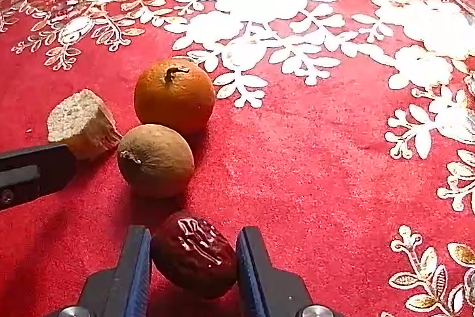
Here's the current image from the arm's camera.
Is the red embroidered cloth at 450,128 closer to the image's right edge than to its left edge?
Yes.
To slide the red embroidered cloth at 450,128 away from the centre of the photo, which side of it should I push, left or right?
Left.
